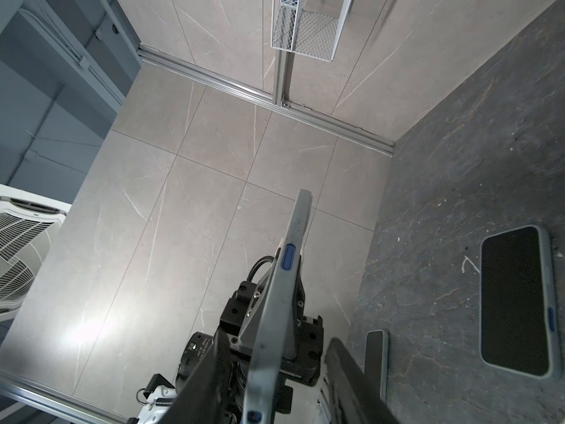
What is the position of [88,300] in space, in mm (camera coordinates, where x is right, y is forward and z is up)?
(-584, 698, -247)

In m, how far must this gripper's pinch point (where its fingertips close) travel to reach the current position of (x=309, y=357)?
0.132

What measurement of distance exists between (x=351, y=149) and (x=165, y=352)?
851 millimetres

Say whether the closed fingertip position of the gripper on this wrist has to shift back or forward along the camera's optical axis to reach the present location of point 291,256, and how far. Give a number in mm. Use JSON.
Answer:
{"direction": "forward", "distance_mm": 27}

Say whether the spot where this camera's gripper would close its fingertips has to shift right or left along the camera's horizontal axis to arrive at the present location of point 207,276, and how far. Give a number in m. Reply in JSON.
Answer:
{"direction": "left", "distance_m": 0.232}

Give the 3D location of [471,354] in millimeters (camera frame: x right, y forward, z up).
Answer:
(240, 305, -169)

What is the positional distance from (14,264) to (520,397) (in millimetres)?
2666

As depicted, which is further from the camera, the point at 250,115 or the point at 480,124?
the point at 250,115

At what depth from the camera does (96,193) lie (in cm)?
75.4

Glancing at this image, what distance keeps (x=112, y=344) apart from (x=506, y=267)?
909 millimetres

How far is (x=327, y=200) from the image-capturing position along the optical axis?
810 mm

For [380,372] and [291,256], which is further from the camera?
[380,372]

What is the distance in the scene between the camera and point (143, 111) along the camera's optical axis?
2.671ft

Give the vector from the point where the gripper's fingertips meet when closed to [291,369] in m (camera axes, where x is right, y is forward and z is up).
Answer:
(0.010, 0.106, -0.074)

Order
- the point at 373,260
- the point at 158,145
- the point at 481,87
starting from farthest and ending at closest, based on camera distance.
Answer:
the point at 158,145
the point at 373,260
the point at 481,87

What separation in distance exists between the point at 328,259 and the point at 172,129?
26.49 inches

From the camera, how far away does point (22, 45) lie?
6.447ft

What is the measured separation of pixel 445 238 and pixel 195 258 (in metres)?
0.652

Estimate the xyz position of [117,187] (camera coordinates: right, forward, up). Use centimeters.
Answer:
(-53.8, 76.2, 7.4)

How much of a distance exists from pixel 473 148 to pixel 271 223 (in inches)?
21.04

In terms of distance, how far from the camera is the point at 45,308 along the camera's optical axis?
0.686m

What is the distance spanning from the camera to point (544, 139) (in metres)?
0.309

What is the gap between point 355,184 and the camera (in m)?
0.830

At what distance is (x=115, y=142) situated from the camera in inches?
31.02

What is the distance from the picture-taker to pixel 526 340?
0.246 m

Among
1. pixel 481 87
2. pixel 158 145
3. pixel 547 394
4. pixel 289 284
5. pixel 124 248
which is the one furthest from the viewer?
pixel 158 145

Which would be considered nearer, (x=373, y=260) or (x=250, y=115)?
(x=373, y=260)
